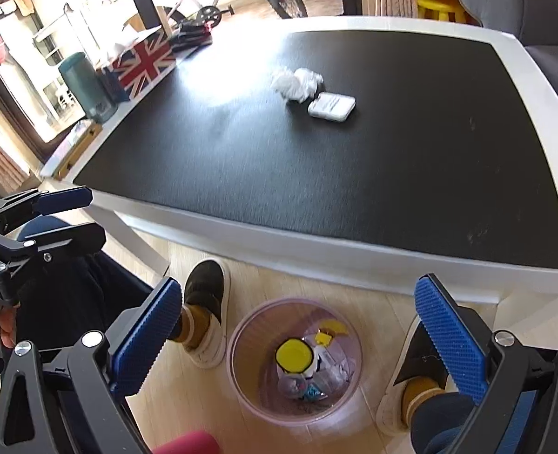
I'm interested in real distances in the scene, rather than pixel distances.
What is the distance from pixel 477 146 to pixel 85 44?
3392 mm

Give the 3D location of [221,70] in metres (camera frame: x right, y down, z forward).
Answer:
(-0.107, -0.275, 0.447)

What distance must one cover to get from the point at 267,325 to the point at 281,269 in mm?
111

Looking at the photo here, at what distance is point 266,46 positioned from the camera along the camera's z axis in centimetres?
46.1

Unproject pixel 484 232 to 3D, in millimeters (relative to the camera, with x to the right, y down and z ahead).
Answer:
(164, 8, 187)

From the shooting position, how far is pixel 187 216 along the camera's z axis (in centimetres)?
28.0

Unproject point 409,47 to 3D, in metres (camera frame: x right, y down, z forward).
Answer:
(0.209, -0.285, 0.360)

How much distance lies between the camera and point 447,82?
11.53 inches

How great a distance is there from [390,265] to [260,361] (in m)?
0.41

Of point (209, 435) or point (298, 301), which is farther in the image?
point (209, 435)

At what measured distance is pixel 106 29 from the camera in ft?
6.80

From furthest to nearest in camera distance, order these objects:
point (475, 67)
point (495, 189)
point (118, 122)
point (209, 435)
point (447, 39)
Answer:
point (209, 435) → point (118, 122) → point (447, 39) → point (475, 67) → point (495, 189)

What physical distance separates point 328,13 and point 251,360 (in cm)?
212.6

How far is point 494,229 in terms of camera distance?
185mm

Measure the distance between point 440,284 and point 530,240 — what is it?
162 millimetres

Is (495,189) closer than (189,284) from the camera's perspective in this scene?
Yes

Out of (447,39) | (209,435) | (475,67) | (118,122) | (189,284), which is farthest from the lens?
(189,284)

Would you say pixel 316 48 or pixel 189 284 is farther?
pixel 189 284

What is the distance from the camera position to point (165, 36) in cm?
49.9

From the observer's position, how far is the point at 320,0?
6.070 ft

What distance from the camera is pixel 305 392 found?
1.744 feet

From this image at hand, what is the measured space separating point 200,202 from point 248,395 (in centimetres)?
32.7

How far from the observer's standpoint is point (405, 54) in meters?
0.35
